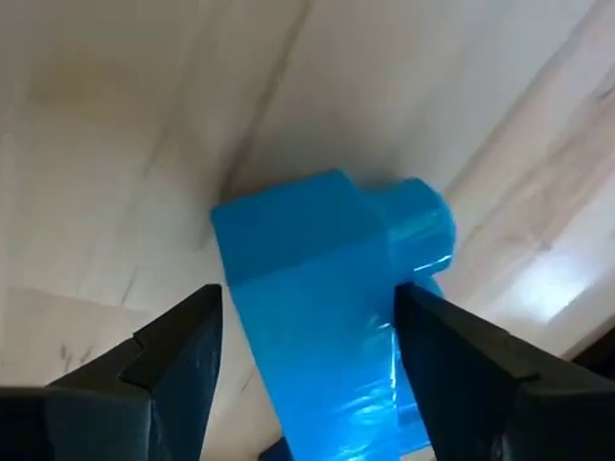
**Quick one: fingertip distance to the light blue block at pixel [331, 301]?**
approximately 11 mm

